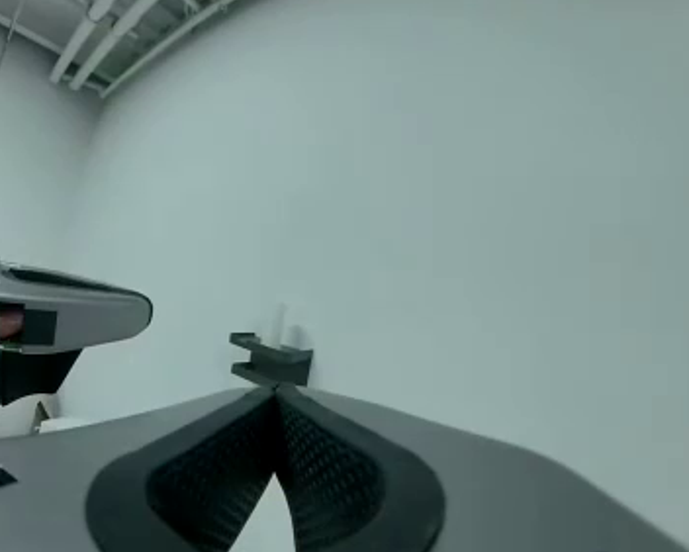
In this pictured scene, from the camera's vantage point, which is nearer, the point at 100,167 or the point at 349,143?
the point at 349,143

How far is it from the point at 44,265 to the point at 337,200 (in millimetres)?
2339

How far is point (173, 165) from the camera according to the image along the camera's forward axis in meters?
0.99

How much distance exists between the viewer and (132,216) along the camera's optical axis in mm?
1078

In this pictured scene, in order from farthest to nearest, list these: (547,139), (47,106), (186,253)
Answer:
(47,106), (186,253), (547,139)

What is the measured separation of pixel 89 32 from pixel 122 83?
0.64 m

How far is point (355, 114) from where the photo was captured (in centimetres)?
68.1

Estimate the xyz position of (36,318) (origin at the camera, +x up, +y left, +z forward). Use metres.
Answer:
(-0.024, 0.140, 0.092)

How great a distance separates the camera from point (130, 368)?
919 mm

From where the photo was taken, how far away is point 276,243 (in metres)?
0.72

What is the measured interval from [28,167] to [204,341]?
215.9 cm

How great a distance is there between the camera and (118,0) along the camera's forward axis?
976 millimetres

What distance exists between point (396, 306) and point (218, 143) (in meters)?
0.79

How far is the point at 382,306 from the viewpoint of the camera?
0.60 m

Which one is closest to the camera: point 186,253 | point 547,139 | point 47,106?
point 547,139

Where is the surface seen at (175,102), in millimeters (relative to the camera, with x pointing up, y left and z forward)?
(812, 766, 1087)

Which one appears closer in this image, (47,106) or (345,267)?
(345,267)

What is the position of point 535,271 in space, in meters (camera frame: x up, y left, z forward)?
(0.003, -0.336, 0.499)

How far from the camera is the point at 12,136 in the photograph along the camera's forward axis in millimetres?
1140

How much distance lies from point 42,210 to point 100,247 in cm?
104.7

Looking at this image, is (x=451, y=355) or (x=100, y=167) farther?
(x=100, y=167)

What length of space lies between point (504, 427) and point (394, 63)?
0.82 metres

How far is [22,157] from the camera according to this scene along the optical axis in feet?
4.07
